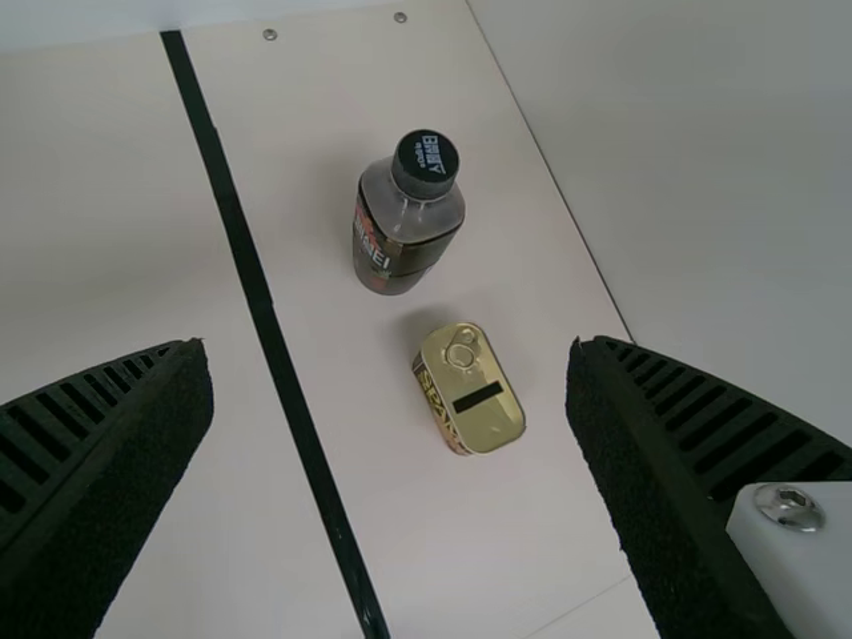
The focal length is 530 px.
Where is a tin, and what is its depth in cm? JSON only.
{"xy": [469, 389], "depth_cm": 39.9}
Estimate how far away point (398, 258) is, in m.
0.370
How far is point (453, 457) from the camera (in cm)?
42.7
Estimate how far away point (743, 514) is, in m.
0.062
